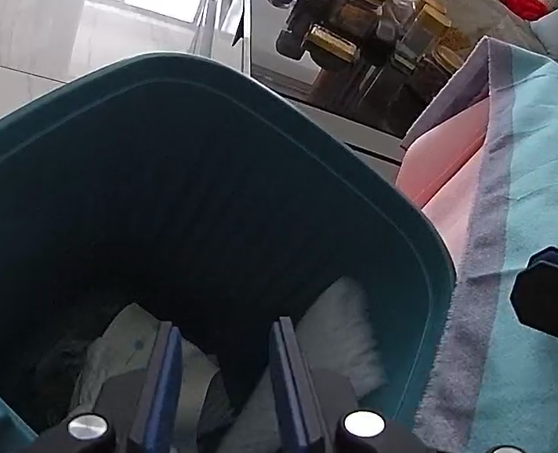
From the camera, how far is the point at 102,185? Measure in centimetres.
approximately 22.2 cm
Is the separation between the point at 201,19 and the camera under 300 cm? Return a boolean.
true
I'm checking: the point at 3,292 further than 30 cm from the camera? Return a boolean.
false
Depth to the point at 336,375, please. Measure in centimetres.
approximately 9.8 cm
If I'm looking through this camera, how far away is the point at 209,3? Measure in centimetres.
approximately 158.1 cm
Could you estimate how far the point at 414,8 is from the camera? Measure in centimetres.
approximately 88.8 cm
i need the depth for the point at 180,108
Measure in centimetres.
approximately 22.7 cm
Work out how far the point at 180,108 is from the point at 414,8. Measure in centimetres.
approximately 83.3 cm
